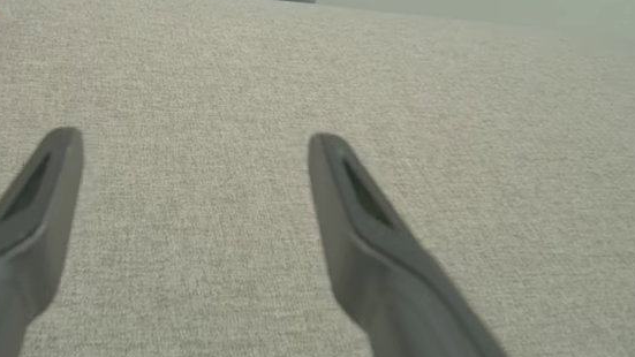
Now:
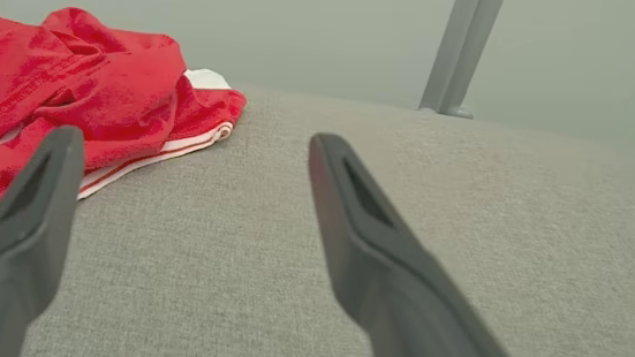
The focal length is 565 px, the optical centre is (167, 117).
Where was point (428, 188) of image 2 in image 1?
[242, 124]
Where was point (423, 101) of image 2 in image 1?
out of view
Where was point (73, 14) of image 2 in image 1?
out of view
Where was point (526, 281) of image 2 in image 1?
hidden
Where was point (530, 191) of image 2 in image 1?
[376, 109]
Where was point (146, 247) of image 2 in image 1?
out of view
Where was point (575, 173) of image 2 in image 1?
[429, 72]
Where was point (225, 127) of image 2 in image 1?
out of view
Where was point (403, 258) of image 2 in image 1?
on the gripper
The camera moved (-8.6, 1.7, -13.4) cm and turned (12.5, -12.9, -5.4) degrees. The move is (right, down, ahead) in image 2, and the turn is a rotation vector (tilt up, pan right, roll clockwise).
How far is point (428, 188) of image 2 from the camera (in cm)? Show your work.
Match in image 1: (242, 124)
Lens distortion: small
Without the rotation = (242, 124) rotated by (-12.5, 12.9, 5.4) degrees = (375, 268)
Disparity in y = 268 - 188 = 80 px
Pixels from centre = 268 - 117 = 151 px
Depth = (focal length * move down - pixels from centre * move ahead) / disparity = (565 * 1.7 - 151 * (-13.4)) / 80 = (960.5 - (-2023.4)) / 80 = 2983.9 / 80 = 37.3 cm
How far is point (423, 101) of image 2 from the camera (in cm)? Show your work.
Match in image 1: out of view, so can't triangulate
Depth ~ 80.6 cm
